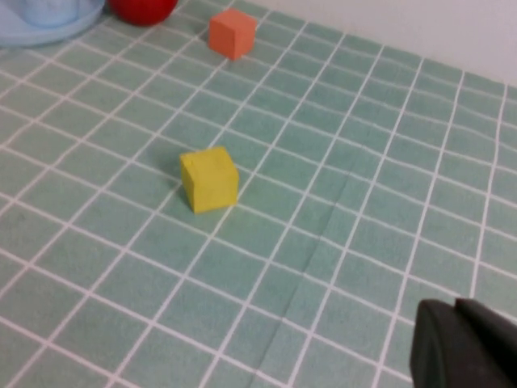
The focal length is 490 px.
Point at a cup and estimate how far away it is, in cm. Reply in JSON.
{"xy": [47, 14], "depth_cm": 52.8}
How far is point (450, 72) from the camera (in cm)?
58.6
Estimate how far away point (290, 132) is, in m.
0.48
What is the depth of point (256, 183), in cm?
42.6
